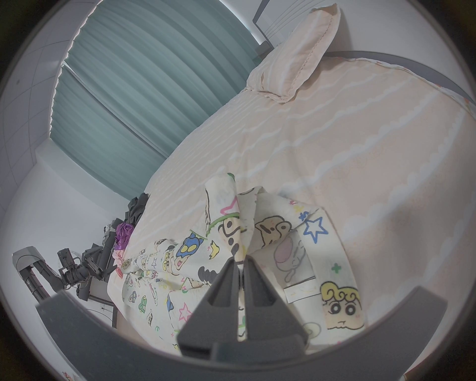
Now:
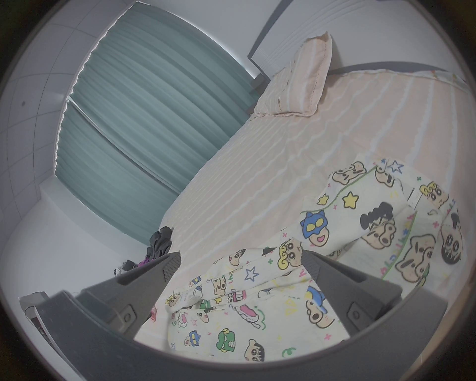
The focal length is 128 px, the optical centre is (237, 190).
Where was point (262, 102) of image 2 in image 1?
[254, 75]
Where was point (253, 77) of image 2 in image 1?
[259, 43]
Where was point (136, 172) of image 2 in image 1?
[126, 134]
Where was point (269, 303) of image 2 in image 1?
[160, 290]
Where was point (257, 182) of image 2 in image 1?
[202, 174]
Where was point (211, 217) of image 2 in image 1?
[168, 196]
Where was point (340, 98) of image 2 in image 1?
[327, 88]
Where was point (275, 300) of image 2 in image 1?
[162, 290]
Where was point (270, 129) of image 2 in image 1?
[245, 110]
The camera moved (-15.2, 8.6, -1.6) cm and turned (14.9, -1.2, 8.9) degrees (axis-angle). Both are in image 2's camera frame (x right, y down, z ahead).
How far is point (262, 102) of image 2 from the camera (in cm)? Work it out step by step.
In image 1: (254, 75)
Lens distortion: too large to triangulate
Depth by eye ≈ 76.2 cm
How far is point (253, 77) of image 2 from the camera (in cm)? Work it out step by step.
In image 1: (259, 43)
Lens distortion: too large to triangulate
Depth by eye ≈ 117.4 cm
